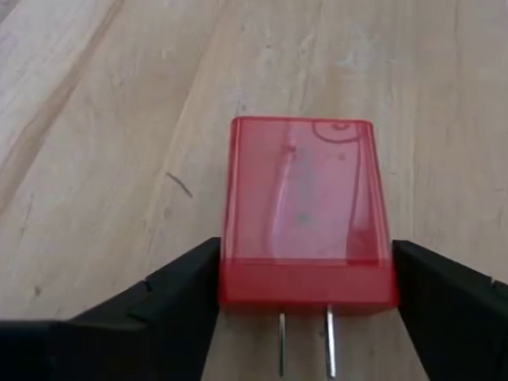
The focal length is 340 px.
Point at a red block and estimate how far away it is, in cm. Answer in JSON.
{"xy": [306, 259], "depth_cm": 8.7}
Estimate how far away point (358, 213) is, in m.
0.093
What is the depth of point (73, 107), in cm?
13.4
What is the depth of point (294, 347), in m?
0.100
